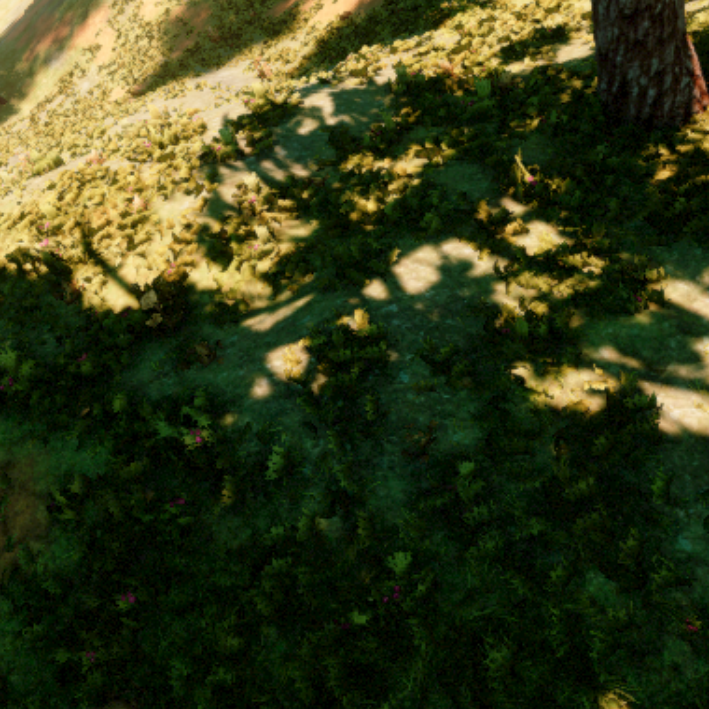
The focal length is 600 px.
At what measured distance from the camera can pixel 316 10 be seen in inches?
934

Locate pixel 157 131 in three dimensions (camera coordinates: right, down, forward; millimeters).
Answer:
(-3791, -4290, 10632)

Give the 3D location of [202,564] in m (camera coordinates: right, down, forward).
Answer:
(-1.42, 1.88, 5.58)

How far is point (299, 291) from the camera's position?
7.50m

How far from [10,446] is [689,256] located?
26.0ft

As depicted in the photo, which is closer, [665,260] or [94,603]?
[94,603]

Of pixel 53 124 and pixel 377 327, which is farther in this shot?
pixel 53 124

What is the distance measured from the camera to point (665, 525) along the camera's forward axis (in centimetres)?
550

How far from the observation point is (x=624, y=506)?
5610 millimetres

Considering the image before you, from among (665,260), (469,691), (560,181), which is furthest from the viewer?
(560,181)

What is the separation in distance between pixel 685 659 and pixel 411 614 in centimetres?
197

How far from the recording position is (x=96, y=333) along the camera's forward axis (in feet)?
25.1

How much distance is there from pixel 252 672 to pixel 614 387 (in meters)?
4.17

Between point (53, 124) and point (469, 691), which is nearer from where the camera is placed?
point (469, 691)

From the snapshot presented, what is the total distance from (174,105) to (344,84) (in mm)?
11592

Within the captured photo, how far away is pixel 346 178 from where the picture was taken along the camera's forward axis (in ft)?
29.2

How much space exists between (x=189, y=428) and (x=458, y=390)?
8.99 feet

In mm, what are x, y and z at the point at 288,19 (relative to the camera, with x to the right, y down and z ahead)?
(-2958, -14937, 24759)

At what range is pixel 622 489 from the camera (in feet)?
18.8

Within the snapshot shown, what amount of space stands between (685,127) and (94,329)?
8424 millimetres

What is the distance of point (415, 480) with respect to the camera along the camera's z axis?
589cm

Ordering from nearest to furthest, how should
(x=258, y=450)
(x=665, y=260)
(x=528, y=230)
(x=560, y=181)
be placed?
(x=258, y=450), (x=665, y=260), (x=528, y=230), (x=560, y=181)

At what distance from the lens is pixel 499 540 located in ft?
18.1
